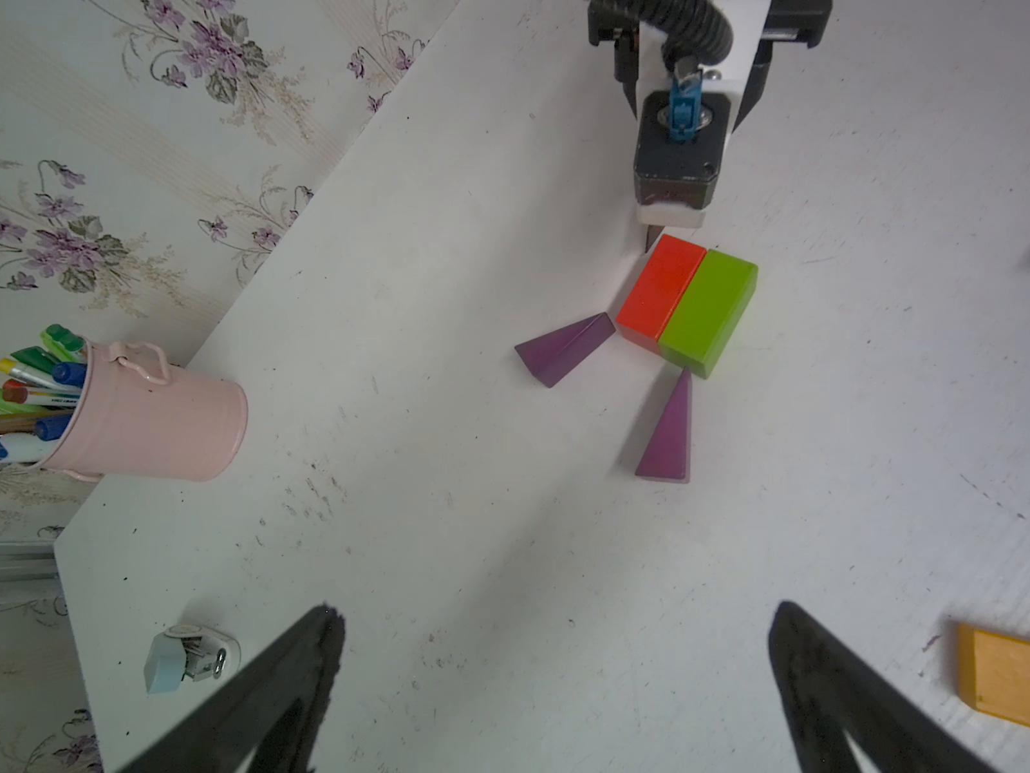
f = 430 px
Question: Would a 4.5 centimetres slot accommodate the green brick at 714,301 widthwise? Reply YES or NO.
Answer: YES

Question: I'd like the distance from the camera to the green brick at 714,301. Report lengths in centimetres. Don't use digits.
Answer: Twenty-four centimetres

